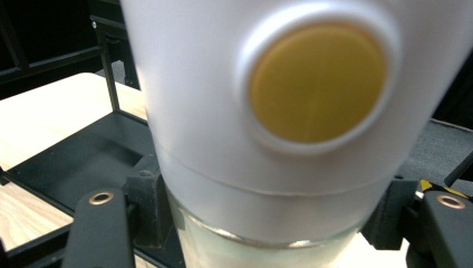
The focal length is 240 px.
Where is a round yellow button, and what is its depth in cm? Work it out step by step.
Pixel: (319, 76)
Edges: (250, 83), (384, 83)
Apparent span = 384 − 250 = 134 px
Actual span ≈ 2.3 cm
Distance = focal length × actual span ÷ apparent span = 240 × 2.3 ÷ 134 = 4.1 cm
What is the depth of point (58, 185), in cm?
29.8
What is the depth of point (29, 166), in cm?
31.4
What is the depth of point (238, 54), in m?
0.039
